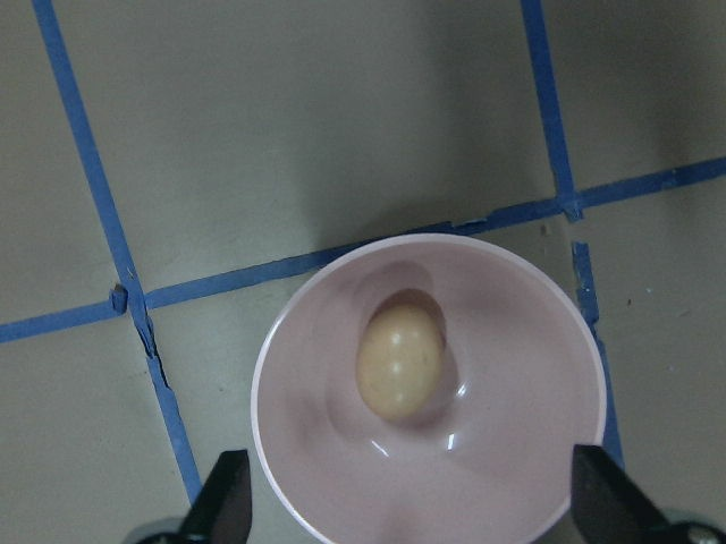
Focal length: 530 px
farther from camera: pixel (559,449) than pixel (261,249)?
No
